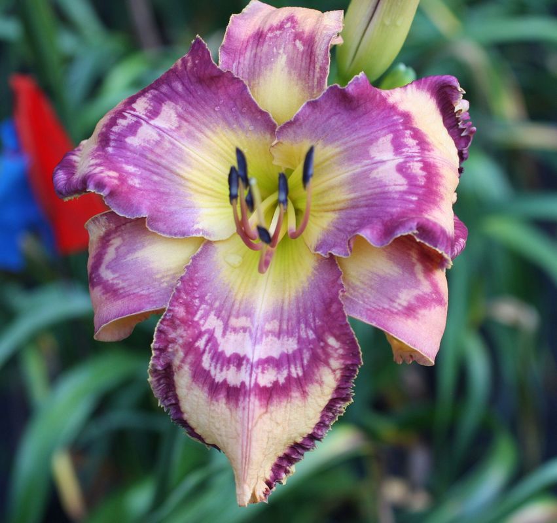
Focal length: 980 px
Estimate the camera's range to the stamen at (308, 195). A rough figure will do.
28 cm
